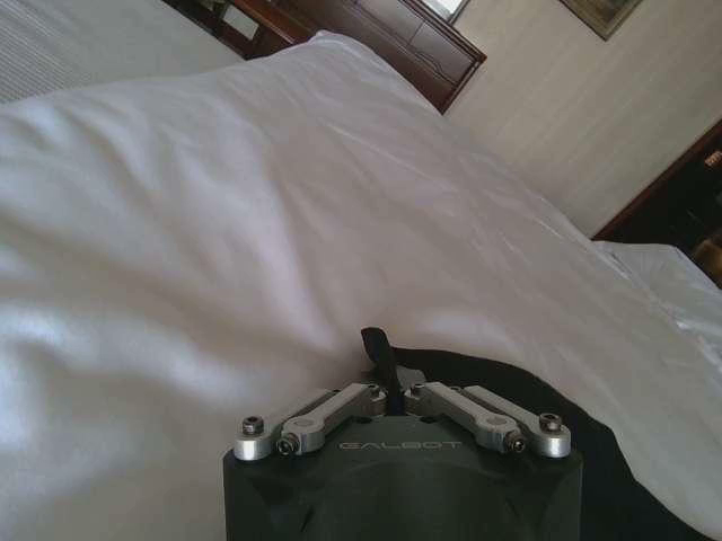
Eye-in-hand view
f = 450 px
farther from camera: point (336, 44) than point (378, 265)?
=> yes
what depth is point (460, 38) at
Roughly is fine.
=> 95 inches
Measure how far point (336, 44) and point (237, 113) are from each other. Roughly is fine.
=> 31 inches
